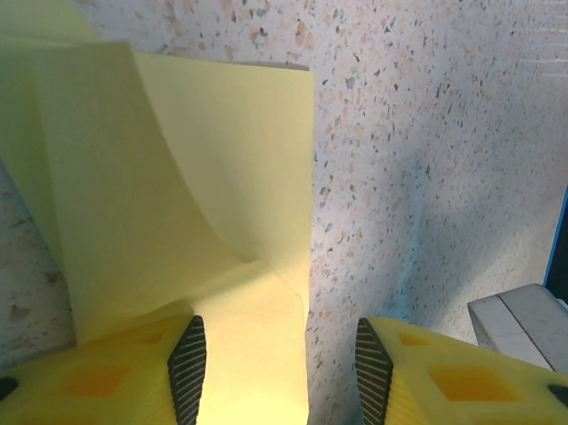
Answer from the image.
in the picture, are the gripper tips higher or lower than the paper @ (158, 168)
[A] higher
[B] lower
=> B
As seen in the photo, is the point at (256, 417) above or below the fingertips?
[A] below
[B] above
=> A
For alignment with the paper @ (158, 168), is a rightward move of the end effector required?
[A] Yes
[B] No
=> B
